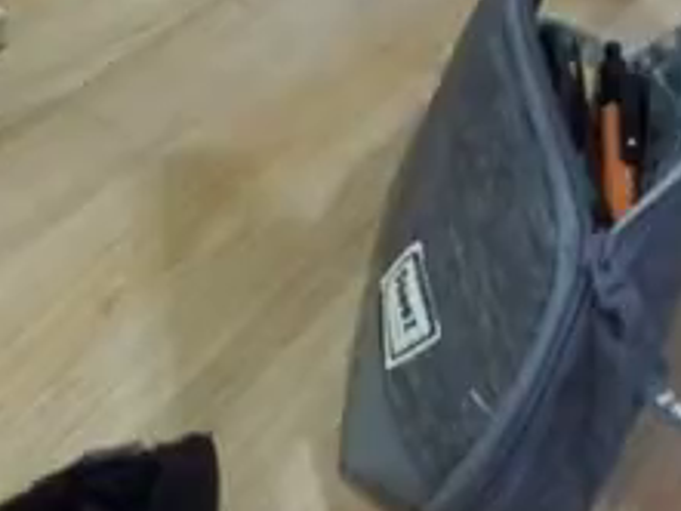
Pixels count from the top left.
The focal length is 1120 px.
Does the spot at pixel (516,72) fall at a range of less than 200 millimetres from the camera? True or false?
False.
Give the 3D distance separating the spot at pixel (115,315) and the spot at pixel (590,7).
Approximately 314 millimetres.
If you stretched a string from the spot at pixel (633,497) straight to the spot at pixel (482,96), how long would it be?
Approximately 136 millimetres.
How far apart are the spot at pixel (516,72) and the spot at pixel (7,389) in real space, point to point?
Approximately 178 millimetres.
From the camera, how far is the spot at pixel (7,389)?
Approximately 334 millimetres.
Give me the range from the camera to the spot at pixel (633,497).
Approximately 366 millimetres.
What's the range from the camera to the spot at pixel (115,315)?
Approximately 366 millimetres.
